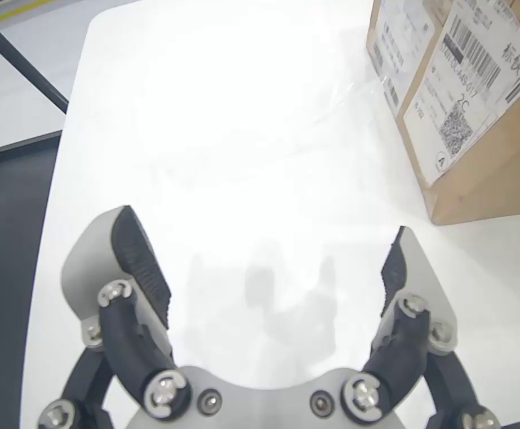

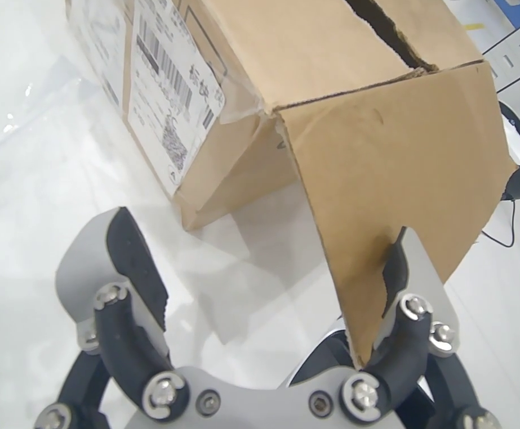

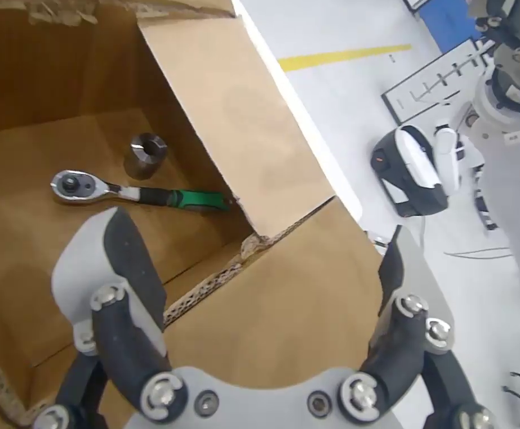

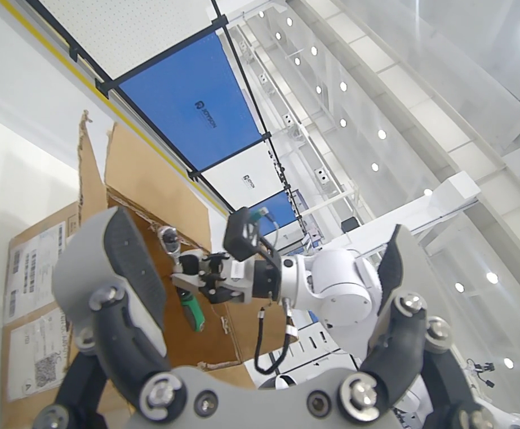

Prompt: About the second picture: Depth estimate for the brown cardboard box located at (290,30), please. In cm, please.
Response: I'd say 11.5 cm.

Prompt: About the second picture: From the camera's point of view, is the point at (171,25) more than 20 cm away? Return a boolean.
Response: False

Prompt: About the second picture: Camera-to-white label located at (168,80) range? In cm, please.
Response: I'd estimate 14.3 cm.

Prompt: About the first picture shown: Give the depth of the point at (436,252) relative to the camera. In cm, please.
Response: Around 21.8 cm.

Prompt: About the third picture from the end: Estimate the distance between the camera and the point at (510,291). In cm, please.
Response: The depth is 158.8 cm.

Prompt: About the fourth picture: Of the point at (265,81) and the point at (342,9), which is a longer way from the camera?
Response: Probably the point at (265,81).

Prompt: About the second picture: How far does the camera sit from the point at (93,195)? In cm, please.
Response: Close to 21.1 cm.

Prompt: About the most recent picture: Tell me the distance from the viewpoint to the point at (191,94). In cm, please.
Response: 249.3 cm or so.

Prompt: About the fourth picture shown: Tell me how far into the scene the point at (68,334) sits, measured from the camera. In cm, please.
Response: Around 26.7 cm.

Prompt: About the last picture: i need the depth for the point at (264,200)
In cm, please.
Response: Around 435.7 cm.

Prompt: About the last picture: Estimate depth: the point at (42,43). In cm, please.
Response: Close to 168.2 cm.

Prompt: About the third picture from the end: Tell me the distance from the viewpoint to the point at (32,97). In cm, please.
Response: Estimated at 21.3 cm.

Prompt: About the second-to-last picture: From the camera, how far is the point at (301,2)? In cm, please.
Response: Maybe 230.1 cm.

